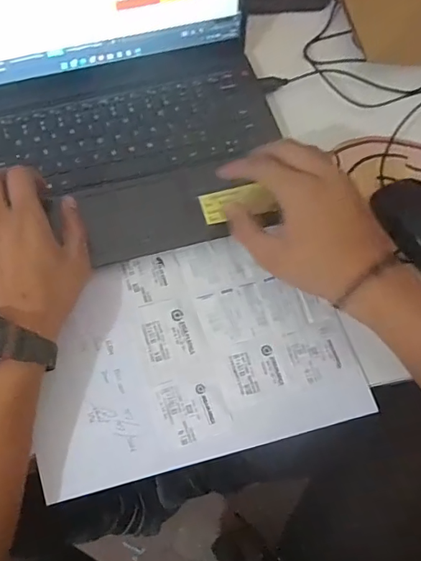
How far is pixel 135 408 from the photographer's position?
0.40 metres

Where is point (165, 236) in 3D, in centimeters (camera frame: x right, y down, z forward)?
(-4.6, -4.2, 46.4)

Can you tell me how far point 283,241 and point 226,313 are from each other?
84 mm

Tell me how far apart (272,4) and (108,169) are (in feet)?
0.99

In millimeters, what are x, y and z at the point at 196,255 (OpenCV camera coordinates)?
(-16, -23, 464)

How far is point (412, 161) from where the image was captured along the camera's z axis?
533mm

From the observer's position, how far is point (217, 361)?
1.390 feet

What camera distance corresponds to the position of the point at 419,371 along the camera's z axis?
1.333 ft

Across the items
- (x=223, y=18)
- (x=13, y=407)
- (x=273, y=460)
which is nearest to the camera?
(x=13, y=407)

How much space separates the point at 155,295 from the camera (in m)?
0.44

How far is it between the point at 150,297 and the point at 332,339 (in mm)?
170

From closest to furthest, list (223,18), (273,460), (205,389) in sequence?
(205,389), (223,18), (273,460)

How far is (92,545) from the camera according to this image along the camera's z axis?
36.10 inches

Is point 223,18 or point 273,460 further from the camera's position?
point 273,460

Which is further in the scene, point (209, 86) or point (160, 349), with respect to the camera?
point (209, 86)

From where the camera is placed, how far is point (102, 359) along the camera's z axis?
0.41m

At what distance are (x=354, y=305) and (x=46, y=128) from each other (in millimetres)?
344

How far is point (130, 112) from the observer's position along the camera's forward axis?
50.2 cm

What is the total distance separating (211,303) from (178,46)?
28.7cm

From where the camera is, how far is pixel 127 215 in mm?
454

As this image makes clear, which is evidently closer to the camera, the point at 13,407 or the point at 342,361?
the point at 13,407

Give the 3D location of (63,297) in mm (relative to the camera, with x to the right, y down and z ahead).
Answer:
(-123, 15, 375)

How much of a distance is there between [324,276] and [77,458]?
0.26 meters
